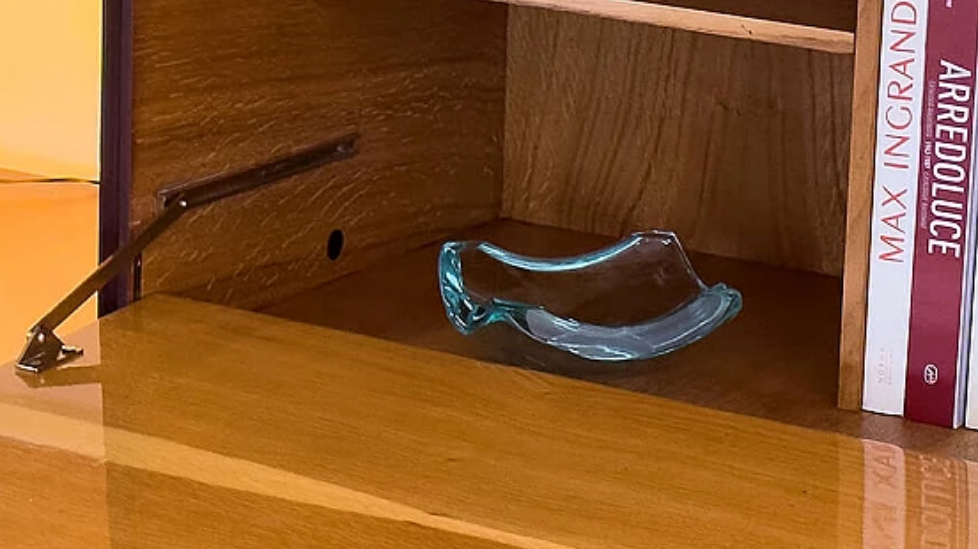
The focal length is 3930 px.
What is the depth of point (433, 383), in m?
1.943
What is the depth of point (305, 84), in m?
2.139
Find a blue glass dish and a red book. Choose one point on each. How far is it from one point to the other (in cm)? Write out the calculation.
Blue glass dish: at (589, 296), depth ≈ 212.8 cm
Red book: at (962, 117), depth ≈ 190.6 cm
Gap in the image plane ≈ 20.9 cm
Depth gap = 212.8 − 190.6 = 22.2 cm
Total distance = √(gap in the image plane² + depth gap²) = √(20.9² + 22.2²) = 30.5 cm
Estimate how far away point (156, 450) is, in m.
1.840
